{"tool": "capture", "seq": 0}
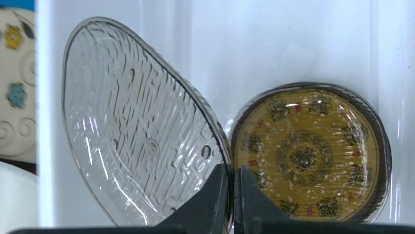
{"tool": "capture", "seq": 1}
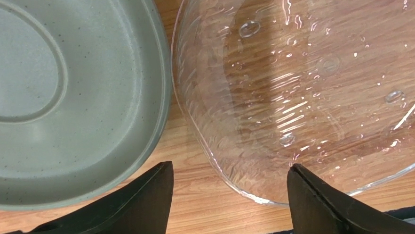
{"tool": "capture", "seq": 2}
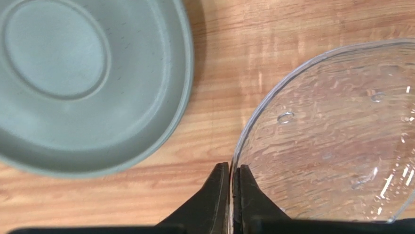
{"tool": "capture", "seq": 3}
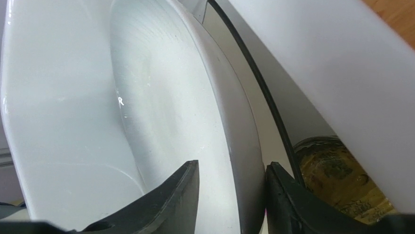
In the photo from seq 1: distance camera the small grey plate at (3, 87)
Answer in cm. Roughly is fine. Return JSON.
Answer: {"result_cm": 14}
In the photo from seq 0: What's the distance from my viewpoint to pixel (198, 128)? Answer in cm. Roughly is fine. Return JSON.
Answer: {"result_cm": 16}
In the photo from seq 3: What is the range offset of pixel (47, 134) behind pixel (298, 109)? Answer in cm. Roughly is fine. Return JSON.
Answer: {"result_cm": 11}
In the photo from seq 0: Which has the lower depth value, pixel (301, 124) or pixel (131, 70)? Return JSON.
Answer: {"result": "pixel (131, 70)"}
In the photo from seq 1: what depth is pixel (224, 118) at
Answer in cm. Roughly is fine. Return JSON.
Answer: {"result_cm": 16}
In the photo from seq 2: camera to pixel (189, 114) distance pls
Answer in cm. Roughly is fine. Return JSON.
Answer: {"result_cm": 19}
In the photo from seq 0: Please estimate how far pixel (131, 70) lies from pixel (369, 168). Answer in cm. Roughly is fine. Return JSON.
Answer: {"result_cm": 22}
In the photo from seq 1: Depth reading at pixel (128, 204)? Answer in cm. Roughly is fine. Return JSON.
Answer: {"result_cm": 9}
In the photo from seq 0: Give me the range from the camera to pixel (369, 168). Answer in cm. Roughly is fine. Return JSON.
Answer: {"result_cm": 26}
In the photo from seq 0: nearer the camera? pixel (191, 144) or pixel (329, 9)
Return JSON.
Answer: {"result": "pixel (191, 144)"}
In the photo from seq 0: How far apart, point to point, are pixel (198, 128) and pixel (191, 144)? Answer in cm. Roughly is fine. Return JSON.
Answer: {"result_cm": 1}
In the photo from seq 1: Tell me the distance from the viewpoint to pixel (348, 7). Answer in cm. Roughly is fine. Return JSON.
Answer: {"result_cm": 14}
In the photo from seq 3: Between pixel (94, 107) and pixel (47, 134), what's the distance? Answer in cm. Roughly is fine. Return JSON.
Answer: {"result_cm": 6}
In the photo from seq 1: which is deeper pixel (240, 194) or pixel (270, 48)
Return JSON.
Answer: {"result": "pixel (240, 194)"}
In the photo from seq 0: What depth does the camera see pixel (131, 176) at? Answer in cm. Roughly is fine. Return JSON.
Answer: {"result_cm": 17}
